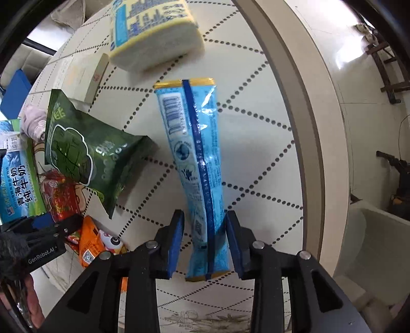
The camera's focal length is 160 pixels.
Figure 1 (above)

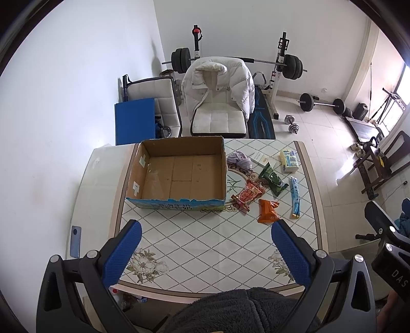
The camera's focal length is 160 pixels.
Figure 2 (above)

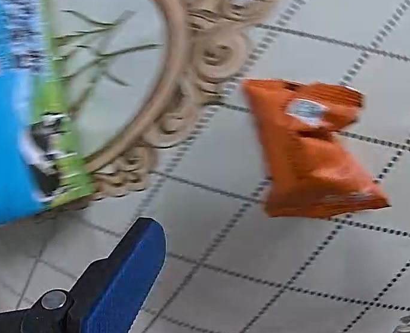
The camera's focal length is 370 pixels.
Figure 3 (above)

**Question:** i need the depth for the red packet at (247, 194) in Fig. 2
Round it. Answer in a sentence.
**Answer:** From where the picture was taken, the red packet at (247, 194) in Fig. 2 is about 0.57 m away.

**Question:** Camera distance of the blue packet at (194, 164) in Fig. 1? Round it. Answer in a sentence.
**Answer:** In camera coordinates, the blue packet at (194, 164) in Fig. 1 has a depth of 0.09 m.

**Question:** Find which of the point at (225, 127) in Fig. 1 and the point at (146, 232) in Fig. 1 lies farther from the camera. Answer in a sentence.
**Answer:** Of the point at (225, 127) in Fig. 1 and the point at (146, 232) in Fig. 1, the more distant from the viewpoint is the point at (146, 232) in Fig. 1.

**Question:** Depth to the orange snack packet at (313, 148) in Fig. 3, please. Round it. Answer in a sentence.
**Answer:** The orange snack packet at (313, 148) in Fig. 3 has a depth from the camera of 0.18 m.

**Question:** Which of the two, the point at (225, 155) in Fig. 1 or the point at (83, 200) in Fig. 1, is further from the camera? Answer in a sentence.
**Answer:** Checking the point at (225, 155) in Fig. 1 against the point at (83, 200) in Fig. 1, the farther from the camera turns out to be the point at (83, 200) in Fig. 1.

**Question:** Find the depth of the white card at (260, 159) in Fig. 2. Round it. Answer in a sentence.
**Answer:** The distance between the lens and the white card at (260, 159) in Fig. 2 is 0.65 m.

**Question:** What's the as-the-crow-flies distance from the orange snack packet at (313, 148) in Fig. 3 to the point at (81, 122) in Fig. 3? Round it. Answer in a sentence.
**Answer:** Between the orange snack packet at (313, 148) in Fig. 3 and the point at (81, 122) in Fig. 3, the distance is 0.18 m.

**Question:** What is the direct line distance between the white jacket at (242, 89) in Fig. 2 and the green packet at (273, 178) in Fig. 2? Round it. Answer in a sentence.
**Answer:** The 3D distance between the white jacket at (242, 89) in Fig. 2 and the green packet at (273, 178) in Fig. 2 comes to 0.90 m.

